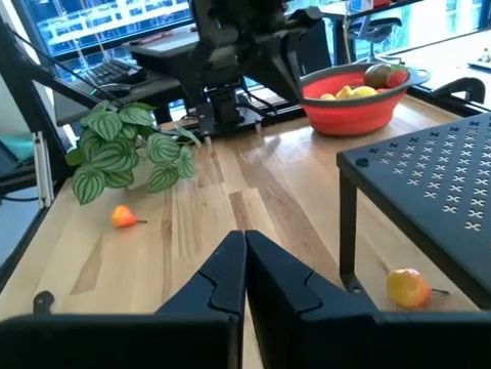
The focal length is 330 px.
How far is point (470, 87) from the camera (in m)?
0.569
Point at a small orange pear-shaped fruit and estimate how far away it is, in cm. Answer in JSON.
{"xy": [123, 218], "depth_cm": 47.9}
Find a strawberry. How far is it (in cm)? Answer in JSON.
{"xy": [398, 76], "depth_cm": 54.1}
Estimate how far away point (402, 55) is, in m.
3.389
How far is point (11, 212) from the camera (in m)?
2.827
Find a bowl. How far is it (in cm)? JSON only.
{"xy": [352, 117], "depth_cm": 53.1}
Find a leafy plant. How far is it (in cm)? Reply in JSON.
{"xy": [121, 131], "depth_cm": 52.5}
